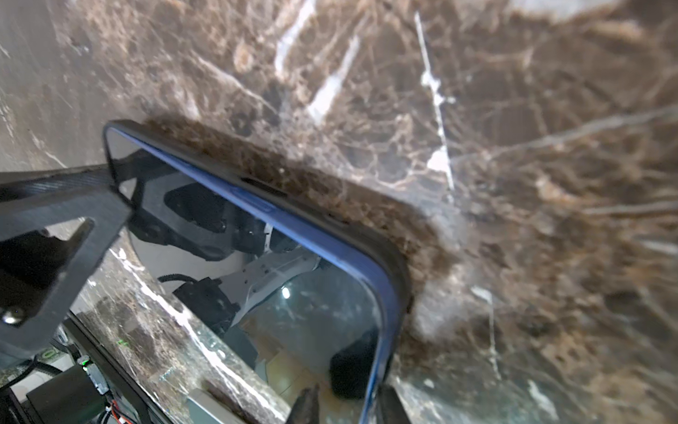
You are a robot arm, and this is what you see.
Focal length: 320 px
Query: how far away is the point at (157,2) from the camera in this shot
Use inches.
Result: 4.4 in
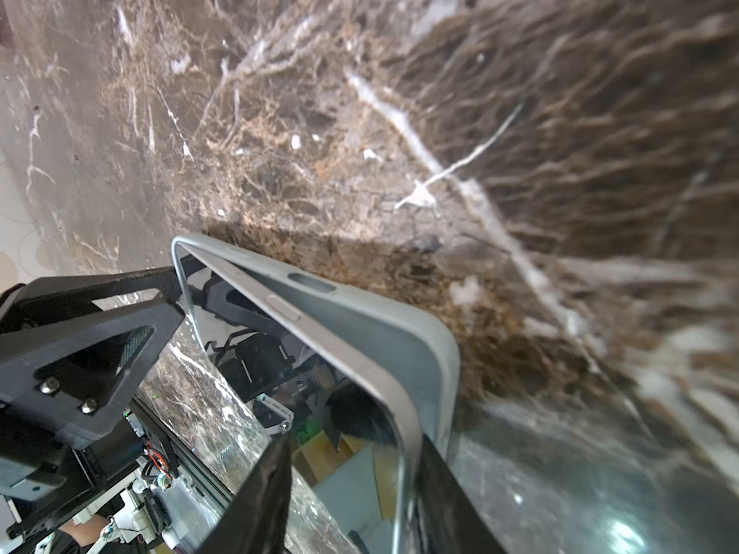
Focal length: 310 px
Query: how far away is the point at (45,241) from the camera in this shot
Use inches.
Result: 18.4 in
